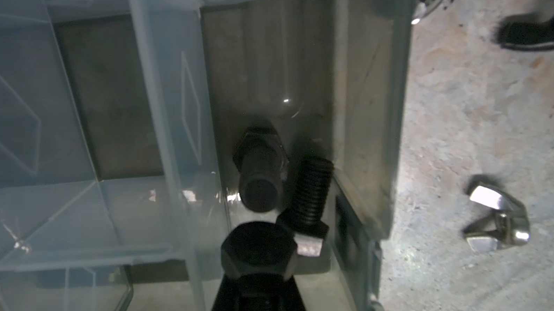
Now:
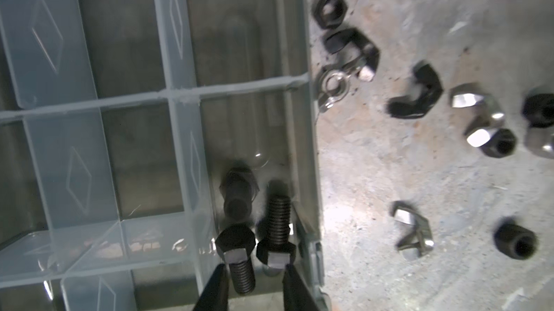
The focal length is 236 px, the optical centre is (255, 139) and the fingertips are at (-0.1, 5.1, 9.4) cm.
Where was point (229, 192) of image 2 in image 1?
[247, 166]
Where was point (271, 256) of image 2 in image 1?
[297, 238]
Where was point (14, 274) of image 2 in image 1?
out of view
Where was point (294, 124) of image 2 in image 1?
[348, 53]
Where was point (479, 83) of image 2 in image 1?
out of view
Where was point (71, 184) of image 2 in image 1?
out of view
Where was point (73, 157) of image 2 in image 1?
out of view
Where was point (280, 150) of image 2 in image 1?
[319, 94]
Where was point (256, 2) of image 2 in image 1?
out of view
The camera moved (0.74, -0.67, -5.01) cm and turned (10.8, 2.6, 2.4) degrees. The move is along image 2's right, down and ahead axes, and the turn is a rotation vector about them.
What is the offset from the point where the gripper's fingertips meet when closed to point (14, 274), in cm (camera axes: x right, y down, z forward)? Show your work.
Same point in image 1: out of view, so can't triangulate
Depth by eye ≈ 11.4 cm
Right of the camera ≈ -11.7 cm
Down from the camera ≈ 6.1 cm
From the fingertips = (right, down, depth) − fingertips = (-11.7, 6.1, 11.4) − (-0.1, 5.1, 9.4) = (-11.6, 1.0, 2.0) cm
Between the fingers? no
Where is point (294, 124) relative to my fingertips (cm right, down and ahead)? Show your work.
Same point in image 1: (348, 53)
Lens distortion: small
Without the rotation = (348, 53) rotated by (-10.8, -2.6, -2.4) degrees = (329, 98)
Disparity in x = 329 − 294 = 35 px
Pixels from centre = 329 − 255 = 74 px
Depth = (focal length × move right − pixels from centre × move ahead) / disparity = (236 × 0.74 − 74 × (-5.01)) / 35 = (174.64 − (-370.74)) / 35 = 545.38 / 35 = 15.6 cm
Right of the camera = (x − centre x) × depth / focal length = (294 − 255) × 15.6 / 236 = 2.6 cm
Down from the camera = (y − centre y) × depth / focal length = (124 − 139) × 15.6 / 236 = -1.0 cm
From the fingertips = (right, down, depth) − fingertips = (2.6, -1.0, 15.6) − (-0.1, 5.1, 9.4) = (2.7, -6.1, 6.2) cm
Between the fingers? no
